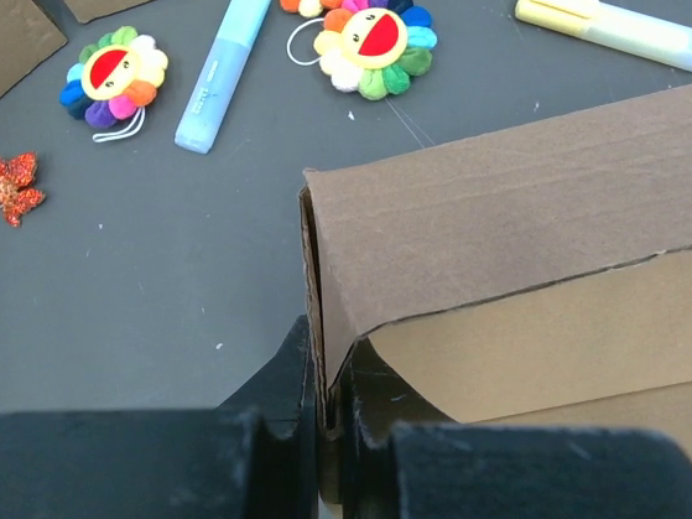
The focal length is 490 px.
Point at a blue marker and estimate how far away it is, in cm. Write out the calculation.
Location: (223, 66)
Edge pixels: (207, 58), (241, 72)
Size in the image = sqrt((241 - 207)^2 + (72 - 58)^2) = 37 px
Real size ≈ 2.3 cm
Distance from the camera = focal length * real size / size in the image = 490 * 2.3 / 37 = 30.5 cm
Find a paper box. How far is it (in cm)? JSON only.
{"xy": [508, 213], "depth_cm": 10.0}
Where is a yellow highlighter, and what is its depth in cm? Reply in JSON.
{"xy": [614, 24], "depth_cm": 28.8}
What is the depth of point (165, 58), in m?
0.30
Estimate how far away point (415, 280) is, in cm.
9.1
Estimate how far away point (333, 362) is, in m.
0.10
